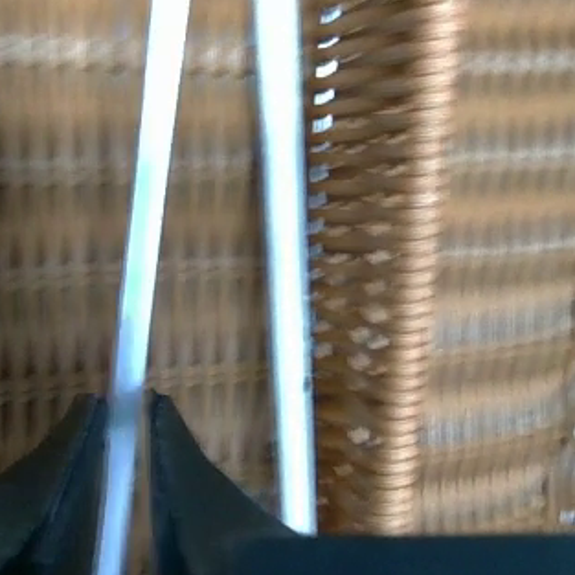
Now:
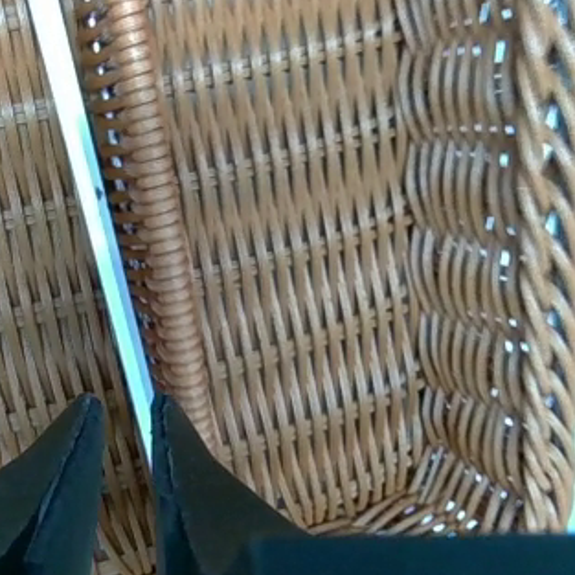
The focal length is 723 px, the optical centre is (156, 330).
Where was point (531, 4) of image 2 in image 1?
out of view
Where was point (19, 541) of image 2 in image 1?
on the gripper
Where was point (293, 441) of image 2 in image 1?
out of view
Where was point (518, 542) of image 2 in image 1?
on the gripper
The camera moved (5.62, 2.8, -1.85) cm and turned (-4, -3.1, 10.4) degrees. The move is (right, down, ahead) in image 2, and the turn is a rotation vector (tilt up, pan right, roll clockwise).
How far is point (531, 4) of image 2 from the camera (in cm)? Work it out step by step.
Same point in image 1: out of view, so can't triangulate
Depth ≈ 16.5 cm
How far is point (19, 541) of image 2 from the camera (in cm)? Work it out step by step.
Same point in image 1: it moves with the camera, so can't triangulate
Depth ≈ 7.8 cm
